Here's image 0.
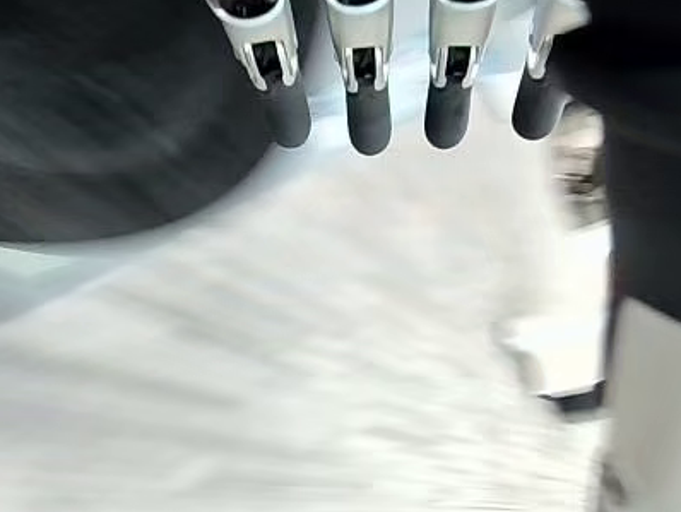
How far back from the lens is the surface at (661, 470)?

21.2 centimeters

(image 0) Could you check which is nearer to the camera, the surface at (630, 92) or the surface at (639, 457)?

The surface at (630, 92)

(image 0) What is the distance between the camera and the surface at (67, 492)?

68.7 centimeters

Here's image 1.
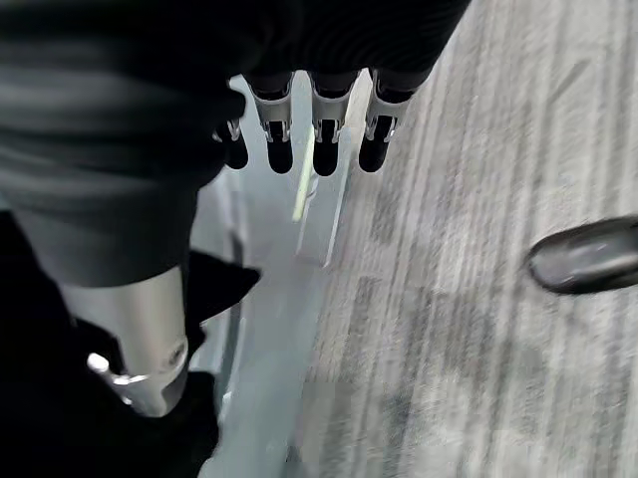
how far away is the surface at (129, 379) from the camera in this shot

7.7 centimeters

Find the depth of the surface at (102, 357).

7.2 centimeters

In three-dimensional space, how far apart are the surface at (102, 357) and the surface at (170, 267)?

2.6 centimeters

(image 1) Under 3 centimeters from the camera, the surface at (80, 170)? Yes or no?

No

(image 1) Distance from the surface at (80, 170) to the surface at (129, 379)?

5.2 centimeters

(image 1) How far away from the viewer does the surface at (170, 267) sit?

7.2 centimeters

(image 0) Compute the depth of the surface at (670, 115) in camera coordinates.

9.8 centimeters

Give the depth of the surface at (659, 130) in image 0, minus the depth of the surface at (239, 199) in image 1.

-9.3 centimeters

